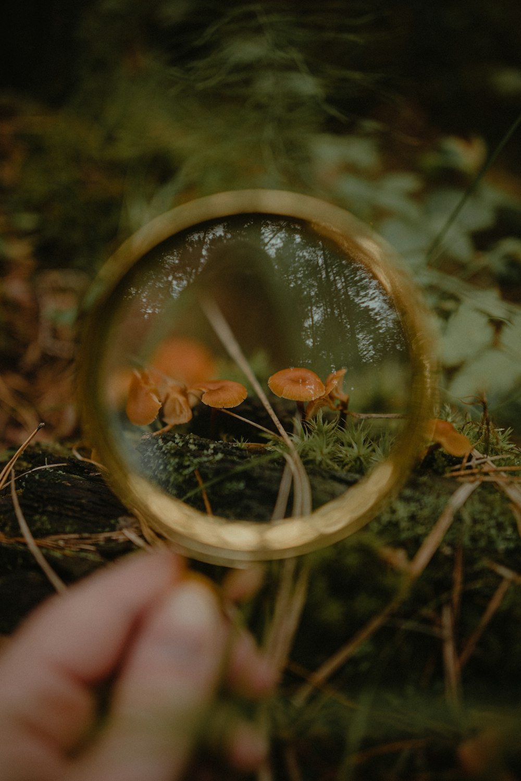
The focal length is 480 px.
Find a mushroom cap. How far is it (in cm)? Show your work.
Location: (184, 360)
Opposite edges: (154, 352), (214, 368)
Span in the image = sqrt((214 - 154)**2 + (368 - 352)**2) = 62 px
True span ~ 1.8 cm
Depth = focal length * true span / span in the image = 480 * 1.8 / 62 = 13.9 cm
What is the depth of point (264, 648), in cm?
12.1
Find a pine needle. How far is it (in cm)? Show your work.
Location: (31, 540)
Opposite edges: (11, 472), (59, 592)
Span in the image = sqrt((59 - 11)**2 + (592 - 472)**2) = 129 px
True span ~ 3.5 cm
Depth = focal length * true span / span in the image = 480 * 3.5 / 129 = 13.0 cm
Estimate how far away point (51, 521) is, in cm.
13.5
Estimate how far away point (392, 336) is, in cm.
12.7
